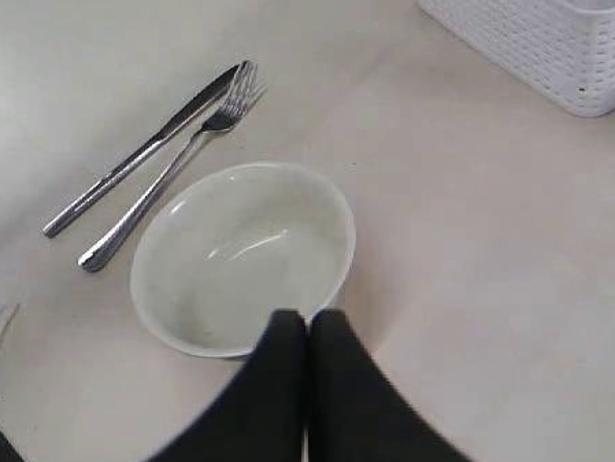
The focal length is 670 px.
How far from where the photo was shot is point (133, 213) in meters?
0.485

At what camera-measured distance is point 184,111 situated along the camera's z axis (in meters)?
0.542

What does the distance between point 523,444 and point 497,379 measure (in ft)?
0.111

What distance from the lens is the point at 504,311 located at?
37.3 cm

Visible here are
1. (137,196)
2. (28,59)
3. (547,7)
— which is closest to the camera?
(547,7)

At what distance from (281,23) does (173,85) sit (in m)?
0.110

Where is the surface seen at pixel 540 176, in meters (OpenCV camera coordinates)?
(0.143, -0.034, 0.421)

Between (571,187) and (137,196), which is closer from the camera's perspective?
(571,187)

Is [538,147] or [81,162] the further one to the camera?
[81,162]

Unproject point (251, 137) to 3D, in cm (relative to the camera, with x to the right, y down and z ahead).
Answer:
(-4.3, -7.1, 50.6)

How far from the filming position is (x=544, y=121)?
44.6cm

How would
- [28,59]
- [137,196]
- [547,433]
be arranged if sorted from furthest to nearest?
[28,59]
[137,196]
[547,433]

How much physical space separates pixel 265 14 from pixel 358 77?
13.7 centimetres

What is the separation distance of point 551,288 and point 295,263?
14.6cm

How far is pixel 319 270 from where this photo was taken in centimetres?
41.1

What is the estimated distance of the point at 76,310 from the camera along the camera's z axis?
1.465 feet

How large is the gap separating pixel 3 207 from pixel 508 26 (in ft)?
1.306

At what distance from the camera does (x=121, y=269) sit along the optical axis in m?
0.458

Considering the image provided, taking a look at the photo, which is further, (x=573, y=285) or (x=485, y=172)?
(x=485, y=172)

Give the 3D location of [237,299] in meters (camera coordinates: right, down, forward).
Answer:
(-0.042, 0.041, 0.412)

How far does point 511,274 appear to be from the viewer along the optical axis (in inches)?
15.17

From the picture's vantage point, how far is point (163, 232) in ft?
1.340

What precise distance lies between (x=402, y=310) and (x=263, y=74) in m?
0.251
